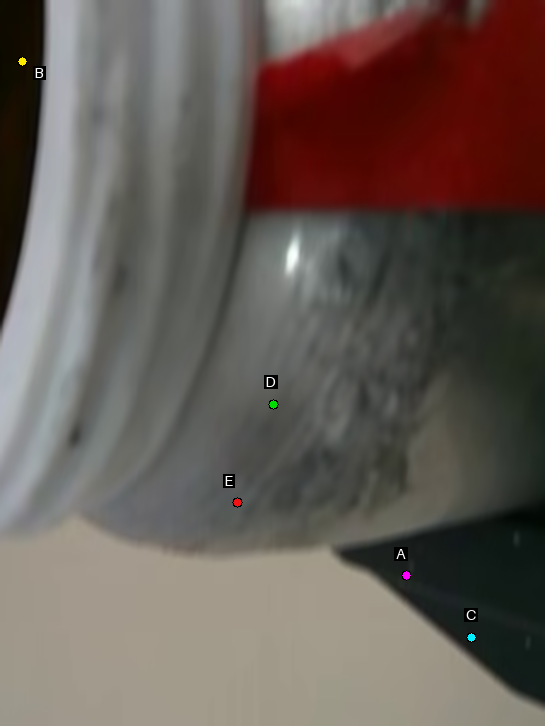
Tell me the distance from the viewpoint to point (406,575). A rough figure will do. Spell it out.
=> seven centimetres
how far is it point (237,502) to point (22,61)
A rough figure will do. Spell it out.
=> four centimetres
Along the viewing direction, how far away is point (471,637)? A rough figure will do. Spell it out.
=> seven centimetres
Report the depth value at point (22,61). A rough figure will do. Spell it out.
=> seven centimetres
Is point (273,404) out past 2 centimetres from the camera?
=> yes
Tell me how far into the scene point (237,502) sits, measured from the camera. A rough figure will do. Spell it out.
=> six centimetres
